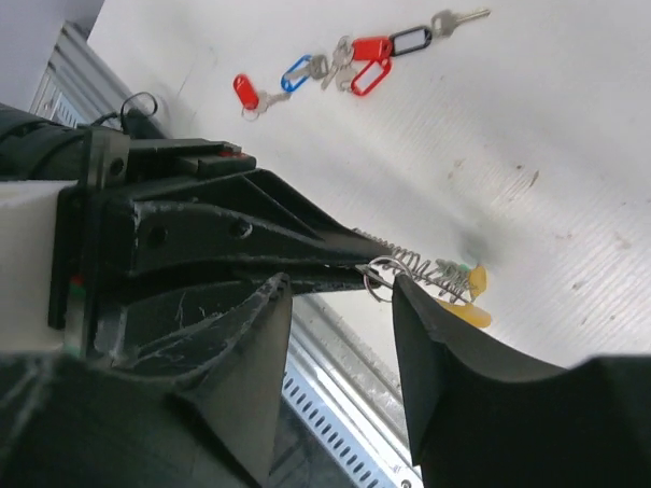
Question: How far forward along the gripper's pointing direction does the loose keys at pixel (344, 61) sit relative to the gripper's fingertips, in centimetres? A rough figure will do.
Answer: 33 cm

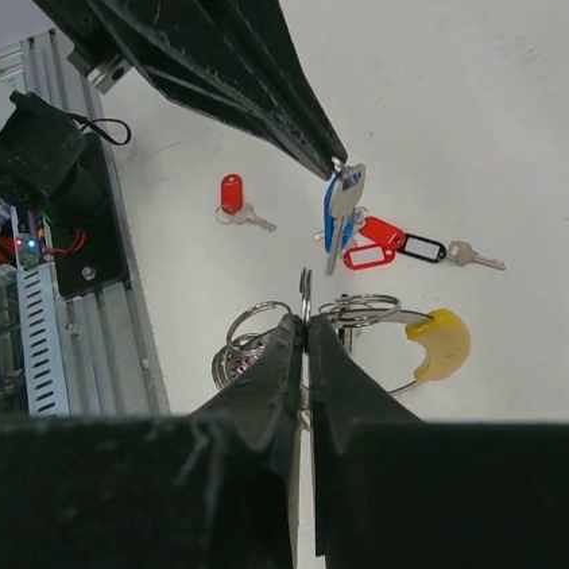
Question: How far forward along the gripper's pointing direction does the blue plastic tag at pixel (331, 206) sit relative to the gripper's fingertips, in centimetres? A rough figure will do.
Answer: 8 cm

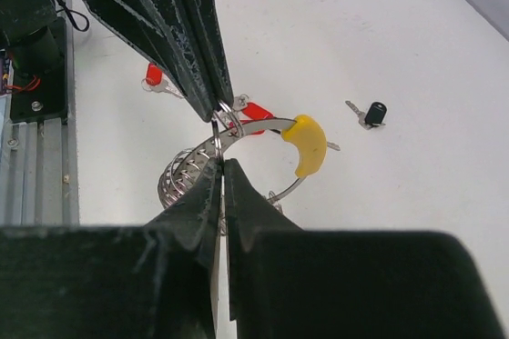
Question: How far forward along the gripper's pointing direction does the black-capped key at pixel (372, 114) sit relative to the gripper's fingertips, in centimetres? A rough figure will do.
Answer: 24 cm

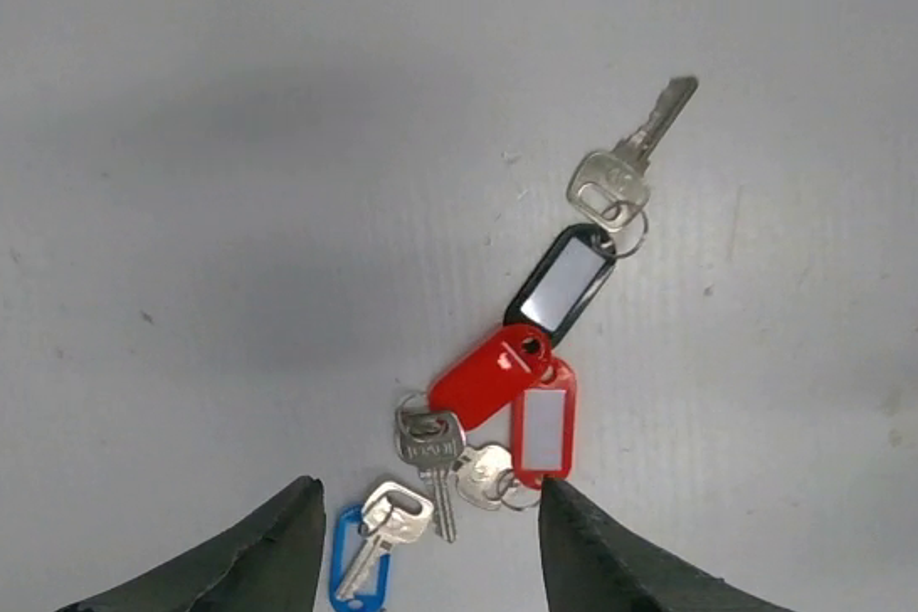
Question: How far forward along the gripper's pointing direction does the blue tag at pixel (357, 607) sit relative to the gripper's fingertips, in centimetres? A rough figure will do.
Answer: 2 cm

